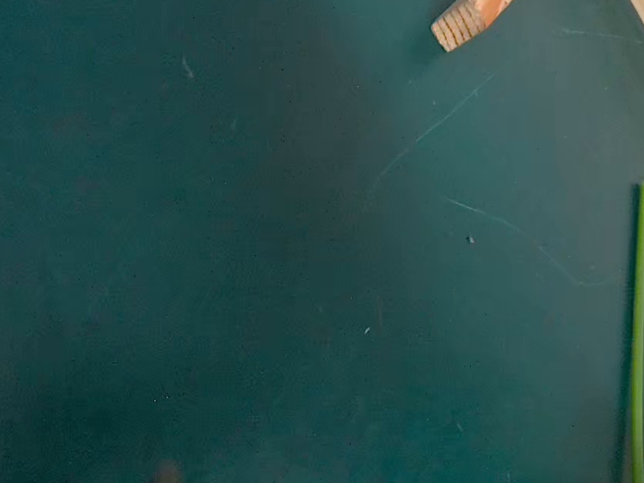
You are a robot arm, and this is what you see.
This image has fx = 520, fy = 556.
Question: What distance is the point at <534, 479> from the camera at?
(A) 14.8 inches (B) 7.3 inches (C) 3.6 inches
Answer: B

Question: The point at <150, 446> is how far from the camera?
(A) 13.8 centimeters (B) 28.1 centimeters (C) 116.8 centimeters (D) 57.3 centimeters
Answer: A

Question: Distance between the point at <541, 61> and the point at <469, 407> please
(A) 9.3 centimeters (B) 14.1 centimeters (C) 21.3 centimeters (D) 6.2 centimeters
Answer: B

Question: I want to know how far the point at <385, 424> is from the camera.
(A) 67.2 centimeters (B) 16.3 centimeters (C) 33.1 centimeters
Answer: B

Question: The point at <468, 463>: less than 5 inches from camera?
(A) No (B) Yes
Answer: A

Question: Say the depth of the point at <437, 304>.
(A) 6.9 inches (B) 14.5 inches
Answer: A

